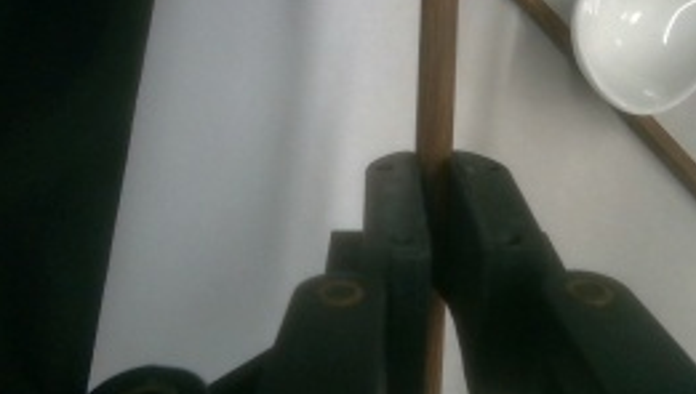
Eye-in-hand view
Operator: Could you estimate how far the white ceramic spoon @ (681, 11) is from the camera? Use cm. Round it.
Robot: Its depth is about 16 centimetres.
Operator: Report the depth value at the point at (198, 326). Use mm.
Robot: That's 164 millimetres.
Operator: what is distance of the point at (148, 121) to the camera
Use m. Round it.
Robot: The depth is 0.16 metres.
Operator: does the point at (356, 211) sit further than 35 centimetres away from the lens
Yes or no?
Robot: No.
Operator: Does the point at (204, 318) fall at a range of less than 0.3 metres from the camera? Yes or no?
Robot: Yes.
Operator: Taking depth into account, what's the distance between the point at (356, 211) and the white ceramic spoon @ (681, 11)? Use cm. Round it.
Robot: Around 11 centimetres.
